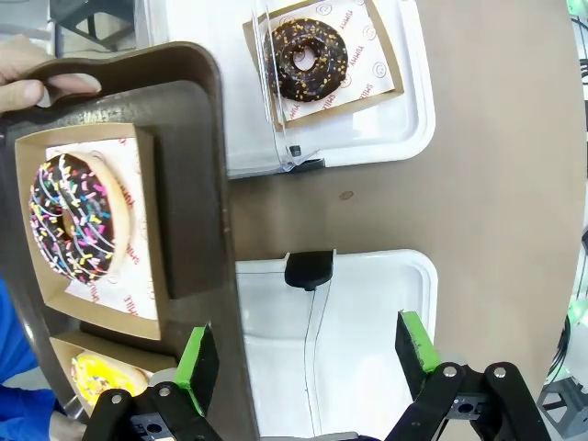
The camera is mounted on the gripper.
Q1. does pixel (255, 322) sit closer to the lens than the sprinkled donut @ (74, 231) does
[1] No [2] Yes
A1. [1] No

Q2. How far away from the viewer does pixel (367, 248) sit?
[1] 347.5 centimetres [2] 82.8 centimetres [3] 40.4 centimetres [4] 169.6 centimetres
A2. [3] 40.4 centimetres

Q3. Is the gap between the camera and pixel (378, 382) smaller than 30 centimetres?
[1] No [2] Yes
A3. [1] No

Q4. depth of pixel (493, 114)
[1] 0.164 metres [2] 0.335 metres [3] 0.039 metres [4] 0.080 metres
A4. [2] 0.335 metres

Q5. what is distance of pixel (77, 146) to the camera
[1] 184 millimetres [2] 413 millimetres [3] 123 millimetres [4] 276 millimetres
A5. [1] 184 millimetres

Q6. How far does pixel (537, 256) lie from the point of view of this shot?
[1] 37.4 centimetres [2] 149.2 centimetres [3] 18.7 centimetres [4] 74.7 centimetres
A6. [1] 37.4 centimetres

